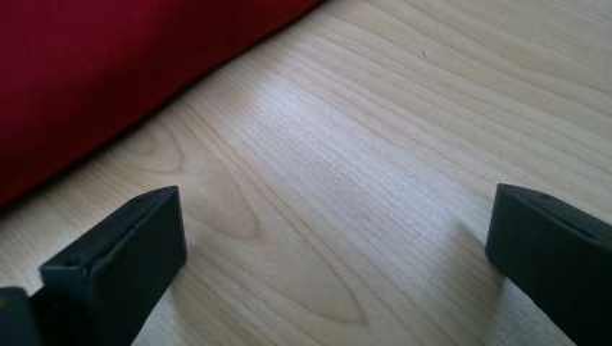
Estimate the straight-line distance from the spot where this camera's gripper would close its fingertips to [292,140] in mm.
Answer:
24

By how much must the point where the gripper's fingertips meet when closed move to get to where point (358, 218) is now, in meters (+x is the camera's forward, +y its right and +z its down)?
(-0.011, 0.008, 0.006)

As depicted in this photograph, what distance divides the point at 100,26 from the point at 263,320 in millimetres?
101

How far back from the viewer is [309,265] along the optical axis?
94 mm

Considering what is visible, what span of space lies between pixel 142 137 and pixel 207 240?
4.8cm

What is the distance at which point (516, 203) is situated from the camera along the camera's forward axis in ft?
0.24

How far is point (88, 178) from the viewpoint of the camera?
0.11 m

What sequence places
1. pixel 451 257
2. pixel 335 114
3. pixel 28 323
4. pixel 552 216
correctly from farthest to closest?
pixel 335 114
pixel 451 257
pixel 552 216
pixel 28 323

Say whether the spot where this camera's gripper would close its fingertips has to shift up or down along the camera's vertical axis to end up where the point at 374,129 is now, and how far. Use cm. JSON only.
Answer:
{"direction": "up", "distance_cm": 2.5}

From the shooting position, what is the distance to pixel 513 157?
0.11m

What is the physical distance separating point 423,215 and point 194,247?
7.4cm

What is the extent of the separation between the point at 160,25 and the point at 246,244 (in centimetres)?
7.7

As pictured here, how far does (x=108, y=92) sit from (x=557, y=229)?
12.7 centimetres

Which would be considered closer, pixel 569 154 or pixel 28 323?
pixel 28 323

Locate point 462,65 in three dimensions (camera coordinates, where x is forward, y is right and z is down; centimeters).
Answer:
(13.0, 6.6, -4.5)

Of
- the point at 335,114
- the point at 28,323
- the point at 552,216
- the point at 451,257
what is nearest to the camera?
the point at 28,323

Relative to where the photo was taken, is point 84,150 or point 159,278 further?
point 84,150

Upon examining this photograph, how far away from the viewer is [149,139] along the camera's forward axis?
11.4cm

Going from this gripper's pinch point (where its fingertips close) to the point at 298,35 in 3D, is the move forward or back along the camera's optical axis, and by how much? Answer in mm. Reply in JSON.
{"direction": "forward", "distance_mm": 26}

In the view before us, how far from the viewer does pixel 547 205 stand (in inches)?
2.73

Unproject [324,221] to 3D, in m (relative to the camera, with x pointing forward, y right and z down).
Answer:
(0.100, 0.006, 0.015)

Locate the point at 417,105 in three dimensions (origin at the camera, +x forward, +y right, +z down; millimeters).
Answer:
(120, 44, -26)

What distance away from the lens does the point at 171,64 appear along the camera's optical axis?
0.11m

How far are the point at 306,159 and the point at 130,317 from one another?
0.227 feet

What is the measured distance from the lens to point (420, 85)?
125 millimetres

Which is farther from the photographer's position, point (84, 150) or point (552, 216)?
point (84, 150)

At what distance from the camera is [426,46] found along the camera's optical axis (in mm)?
135
